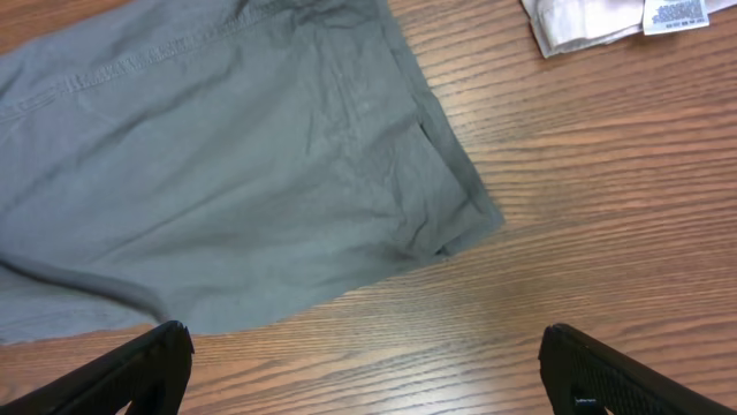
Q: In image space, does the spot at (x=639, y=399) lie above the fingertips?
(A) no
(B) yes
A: (A) no
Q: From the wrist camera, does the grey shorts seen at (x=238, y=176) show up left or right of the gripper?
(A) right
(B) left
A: (B) left
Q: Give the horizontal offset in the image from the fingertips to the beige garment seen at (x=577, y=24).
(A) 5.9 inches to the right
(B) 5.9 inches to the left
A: (A) 5.9 inches to the right
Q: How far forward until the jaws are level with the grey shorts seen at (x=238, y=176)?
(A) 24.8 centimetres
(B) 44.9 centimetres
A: (A) 24.8 centimetres
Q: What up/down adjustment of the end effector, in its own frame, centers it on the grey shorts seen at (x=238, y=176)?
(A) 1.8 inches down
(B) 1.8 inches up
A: (A) 1.8 inches down
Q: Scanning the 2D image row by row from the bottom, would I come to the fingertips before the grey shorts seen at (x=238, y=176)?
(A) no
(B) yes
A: (B) yes
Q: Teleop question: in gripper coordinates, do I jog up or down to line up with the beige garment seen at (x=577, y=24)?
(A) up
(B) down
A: (A) up
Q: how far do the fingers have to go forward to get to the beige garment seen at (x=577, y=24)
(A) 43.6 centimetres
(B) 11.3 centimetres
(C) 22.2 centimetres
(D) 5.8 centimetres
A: (C) 22.2 centimetres
